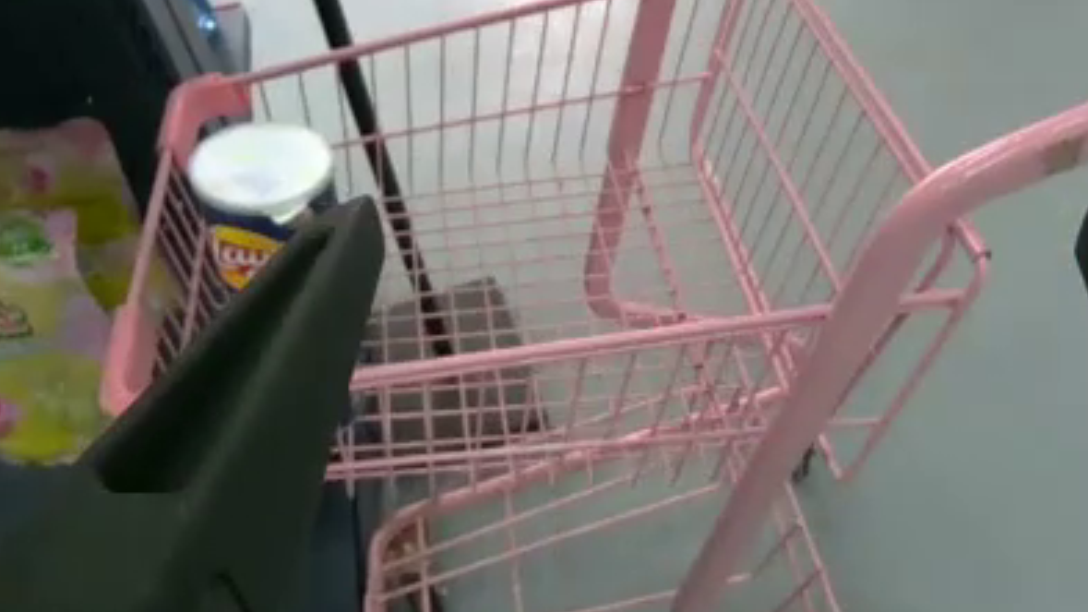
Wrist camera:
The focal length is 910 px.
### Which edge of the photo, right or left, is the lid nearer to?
Left.

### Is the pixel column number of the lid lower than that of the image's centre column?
Yes.

